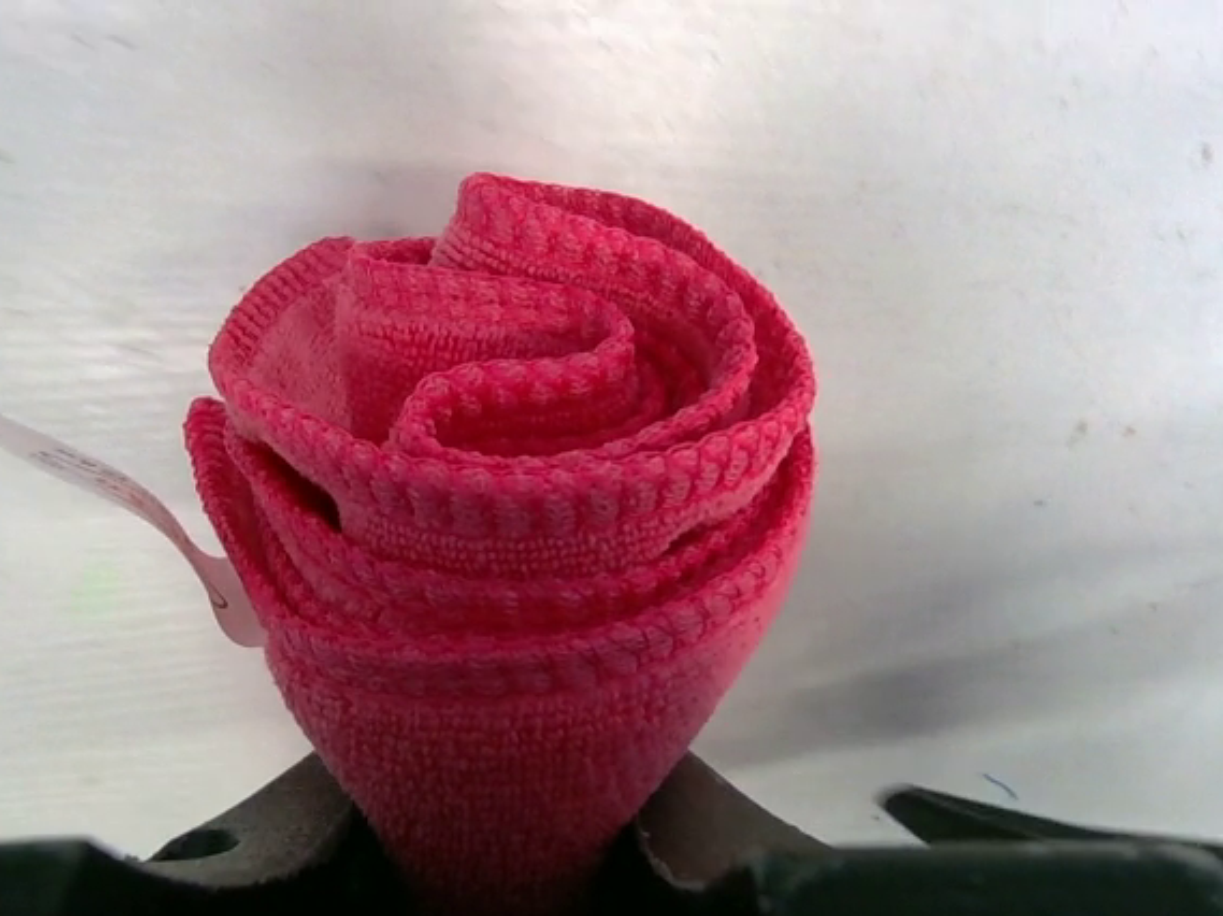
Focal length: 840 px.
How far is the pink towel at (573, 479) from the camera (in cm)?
8.5
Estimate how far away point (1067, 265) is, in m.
0.186
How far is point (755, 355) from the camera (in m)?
0.086
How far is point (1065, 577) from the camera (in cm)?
23.7
